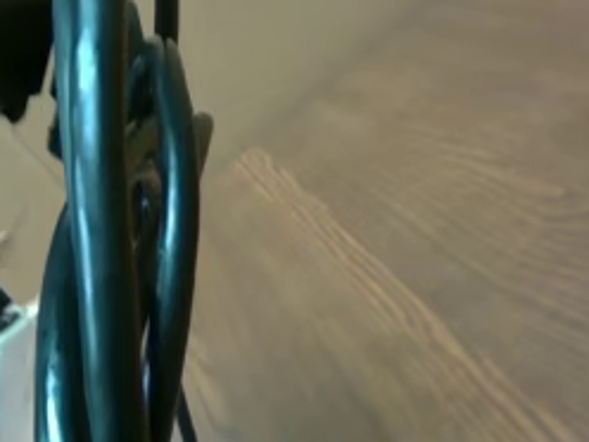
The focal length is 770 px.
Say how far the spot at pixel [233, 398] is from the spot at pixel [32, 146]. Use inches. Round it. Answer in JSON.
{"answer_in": 19}
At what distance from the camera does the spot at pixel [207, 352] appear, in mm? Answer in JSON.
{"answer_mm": 665}
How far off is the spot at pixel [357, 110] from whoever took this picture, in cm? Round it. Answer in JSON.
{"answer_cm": 87}
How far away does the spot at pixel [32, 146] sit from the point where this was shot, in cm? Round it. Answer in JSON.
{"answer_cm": 91}
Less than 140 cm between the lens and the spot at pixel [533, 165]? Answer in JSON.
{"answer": true}
